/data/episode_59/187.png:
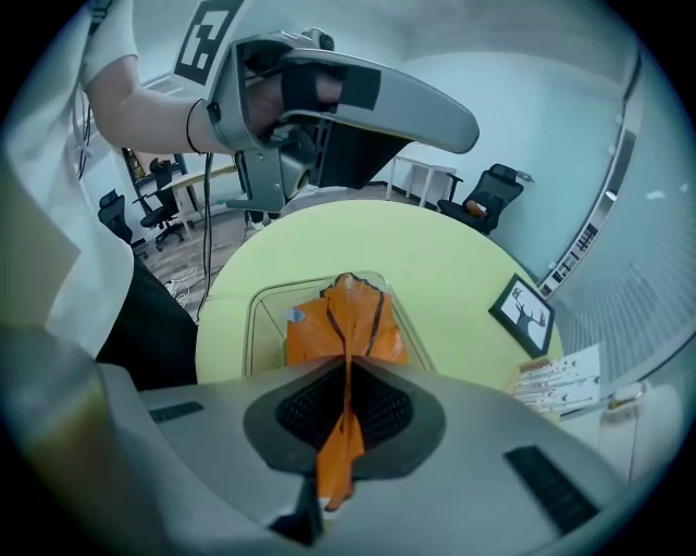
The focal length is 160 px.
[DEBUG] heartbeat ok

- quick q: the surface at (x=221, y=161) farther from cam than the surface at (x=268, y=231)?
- yes
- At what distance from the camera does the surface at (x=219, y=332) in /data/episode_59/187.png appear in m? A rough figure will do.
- 0.2 metres
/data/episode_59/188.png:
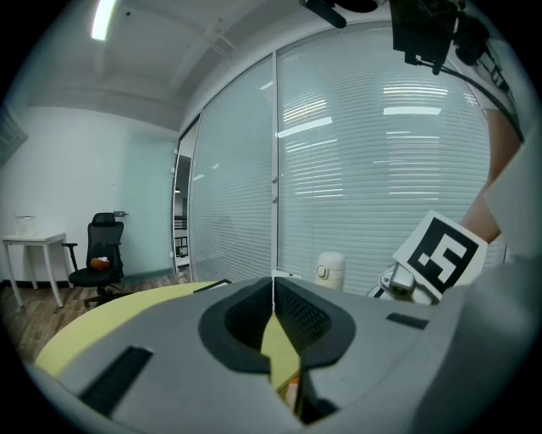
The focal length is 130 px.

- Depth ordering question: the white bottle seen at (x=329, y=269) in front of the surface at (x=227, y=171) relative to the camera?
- yes
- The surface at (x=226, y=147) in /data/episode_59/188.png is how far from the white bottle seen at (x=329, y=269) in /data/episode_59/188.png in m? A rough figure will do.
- 1.0 metres
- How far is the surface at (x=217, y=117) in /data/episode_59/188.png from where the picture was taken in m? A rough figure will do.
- 1.0 metres
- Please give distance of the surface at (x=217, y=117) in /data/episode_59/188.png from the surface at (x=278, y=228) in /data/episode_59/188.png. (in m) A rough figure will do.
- 1.2 metres
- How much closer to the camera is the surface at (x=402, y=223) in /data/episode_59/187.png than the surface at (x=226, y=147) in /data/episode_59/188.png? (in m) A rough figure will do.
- 0.3 metres
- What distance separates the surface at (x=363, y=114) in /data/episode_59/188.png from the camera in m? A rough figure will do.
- 0.4 metres
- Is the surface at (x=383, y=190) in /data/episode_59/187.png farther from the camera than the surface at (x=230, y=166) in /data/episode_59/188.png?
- yes
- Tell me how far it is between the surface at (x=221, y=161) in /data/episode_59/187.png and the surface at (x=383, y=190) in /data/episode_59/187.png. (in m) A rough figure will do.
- 2.7 metres
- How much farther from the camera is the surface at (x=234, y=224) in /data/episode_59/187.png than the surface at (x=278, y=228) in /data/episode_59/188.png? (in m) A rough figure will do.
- 1.3 metres
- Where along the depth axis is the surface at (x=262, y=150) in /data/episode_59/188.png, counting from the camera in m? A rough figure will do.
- 0.6 metres
